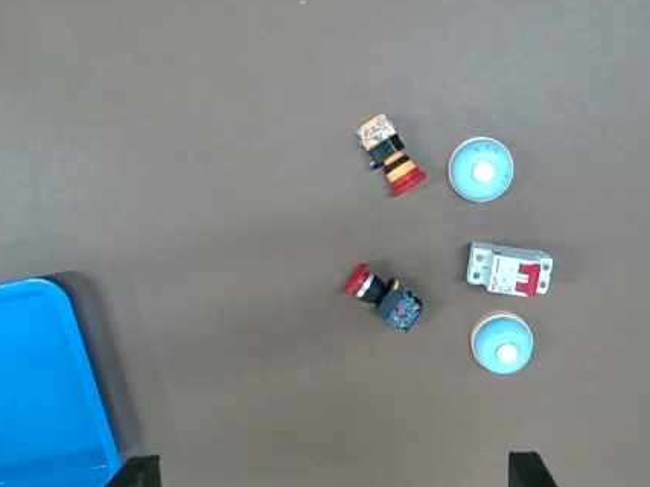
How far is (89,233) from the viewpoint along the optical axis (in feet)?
2.182

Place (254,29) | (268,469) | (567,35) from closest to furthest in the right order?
1. (567,35)
2. (254,29)
3. (268,469)

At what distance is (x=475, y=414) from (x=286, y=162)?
13.42 inches

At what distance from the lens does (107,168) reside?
649mm

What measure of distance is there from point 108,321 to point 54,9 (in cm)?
33.4

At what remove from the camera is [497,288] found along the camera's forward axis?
1.784 ft

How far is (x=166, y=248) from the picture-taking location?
0.654 m

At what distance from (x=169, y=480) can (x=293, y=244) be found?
0.325 meters

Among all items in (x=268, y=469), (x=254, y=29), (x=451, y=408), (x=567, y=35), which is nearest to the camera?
(x=567, y=35)

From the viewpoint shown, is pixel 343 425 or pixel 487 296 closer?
pixel 487 296

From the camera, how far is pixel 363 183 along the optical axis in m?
0.609

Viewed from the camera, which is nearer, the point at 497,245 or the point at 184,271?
the point at 497,245

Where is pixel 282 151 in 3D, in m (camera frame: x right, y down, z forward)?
(-0.043, -0.095, 0.616)

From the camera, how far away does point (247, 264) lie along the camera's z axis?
25.32 inches

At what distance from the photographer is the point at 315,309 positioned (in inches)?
25.21

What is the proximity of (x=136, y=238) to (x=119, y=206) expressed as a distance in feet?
0.126

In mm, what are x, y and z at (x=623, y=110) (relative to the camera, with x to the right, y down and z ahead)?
(292, -131, 555)

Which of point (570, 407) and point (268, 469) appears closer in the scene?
point (570, 407)

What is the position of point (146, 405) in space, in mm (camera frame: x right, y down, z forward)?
(-204, 187, 693)

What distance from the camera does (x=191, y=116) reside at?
62.4 centimetres

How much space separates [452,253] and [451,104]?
152mm

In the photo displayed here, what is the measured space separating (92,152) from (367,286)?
32.7 cm

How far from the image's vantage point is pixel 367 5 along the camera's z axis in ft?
1.892
